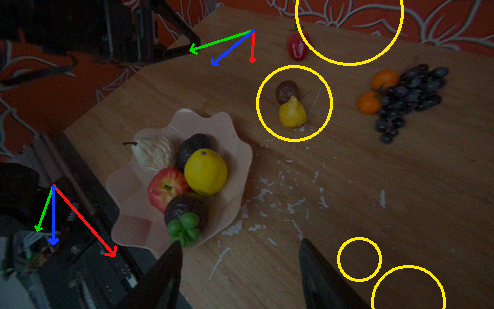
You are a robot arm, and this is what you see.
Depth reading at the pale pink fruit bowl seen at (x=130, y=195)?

12.2 inches.

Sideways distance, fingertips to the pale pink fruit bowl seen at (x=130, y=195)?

7.7 inches left.

